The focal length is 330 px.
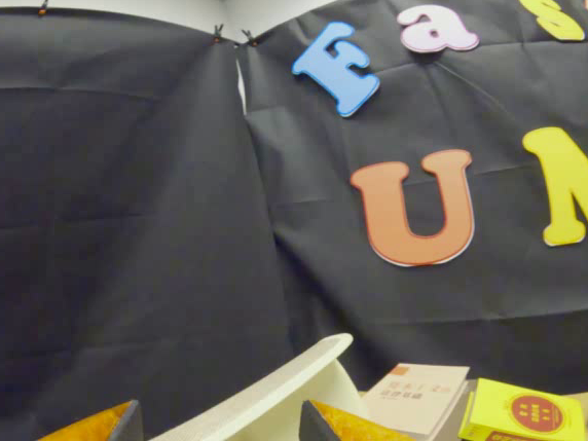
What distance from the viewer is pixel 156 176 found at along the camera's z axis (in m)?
0.793

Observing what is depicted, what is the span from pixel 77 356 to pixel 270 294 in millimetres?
568

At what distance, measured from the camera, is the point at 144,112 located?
0.796 meters

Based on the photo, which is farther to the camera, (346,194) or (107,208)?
(346,194)

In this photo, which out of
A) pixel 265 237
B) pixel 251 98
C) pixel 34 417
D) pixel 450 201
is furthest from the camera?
pixel 251 98

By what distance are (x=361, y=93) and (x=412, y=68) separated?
0.194m

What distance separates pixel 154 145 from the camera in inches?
31.64

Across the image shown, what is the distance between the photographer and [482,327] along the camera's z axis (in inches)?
27.48

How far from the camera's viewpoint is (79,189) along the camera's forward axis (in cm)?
64.7

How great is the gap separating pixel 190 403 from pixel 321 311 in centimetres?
48.5

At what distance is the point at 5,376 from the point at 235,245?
0.726 meters

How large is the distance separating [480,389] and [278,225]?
76.4 cm

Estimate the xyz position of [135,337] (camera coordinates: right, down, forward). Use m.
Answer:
(-0.365, 0.313, 0.664)

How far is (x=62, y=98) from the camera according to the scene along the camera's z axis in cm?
62.5

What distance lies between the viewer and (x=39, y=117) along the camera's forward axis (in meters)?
0.580

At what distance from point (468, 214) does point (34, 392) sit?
1.156 metres

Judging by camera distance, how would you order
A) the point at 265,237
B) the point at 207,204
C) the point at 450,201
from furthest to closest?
the point at 265,237, the point at 207,204, the point at 450,201

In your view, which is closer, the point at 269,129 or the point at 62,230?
the point at 62,230

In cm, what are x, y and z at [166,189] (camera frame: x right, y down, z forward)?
(-32.4, -9.7, 80.5)

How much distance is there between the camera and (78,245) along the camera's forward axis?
629 millimetres

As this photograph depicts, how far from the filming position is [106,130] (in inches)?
27.92

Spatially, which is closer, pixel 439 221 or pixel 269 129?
pixel 439 221

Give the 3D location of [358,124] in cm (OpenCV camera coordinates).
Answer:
(20.1, -32.8, 94.3)
